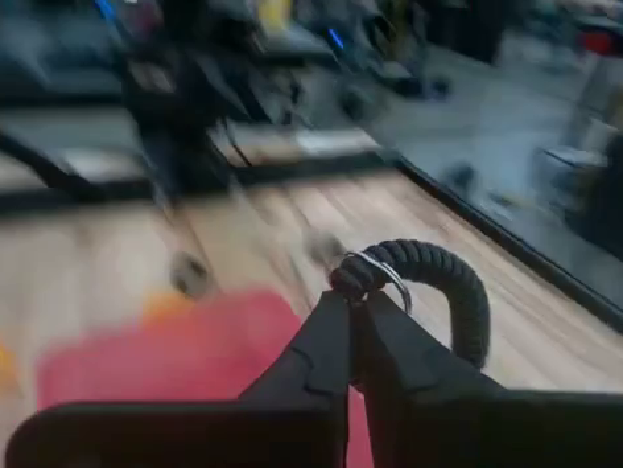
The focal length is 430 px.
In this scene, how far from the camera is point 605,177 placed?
7.061 feet

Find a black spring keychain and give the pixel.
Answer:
(437, 286)

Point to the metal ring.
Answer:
(392, 276)

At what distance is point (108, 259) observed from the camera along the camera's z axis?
1.581 ft

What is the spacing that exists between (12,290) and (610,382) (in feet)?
1.978

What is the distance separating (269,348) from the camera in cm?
39.6

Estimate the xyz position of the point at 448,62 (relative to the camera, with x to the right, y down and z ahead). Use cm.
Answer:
(170.2, -213.1, 531.9)

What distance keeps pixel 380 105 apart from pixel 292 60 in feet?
6.743

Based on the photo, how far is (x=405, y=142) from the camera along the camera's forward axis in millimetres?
3189

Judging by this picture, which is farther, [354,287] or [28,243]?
[28,243]

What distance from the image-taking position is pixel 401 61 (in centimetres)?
419.7

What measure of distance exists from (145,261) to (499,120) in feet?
13.109

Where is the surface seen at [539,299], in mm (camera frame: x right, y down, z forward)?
(275, 79, 514)

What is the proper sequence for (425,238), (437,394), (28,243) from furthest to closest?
(425,238) → (28,243) → (437,394)

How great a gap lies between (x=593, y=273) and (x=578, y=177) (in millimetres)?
657

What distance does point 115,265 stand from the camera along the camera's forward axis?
1.557 ft

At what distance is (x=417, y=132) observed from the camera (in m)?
3.374

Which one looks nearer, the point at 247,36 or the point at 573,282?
the point at 247,36

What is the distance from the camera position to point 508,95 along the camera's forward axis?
4613mm
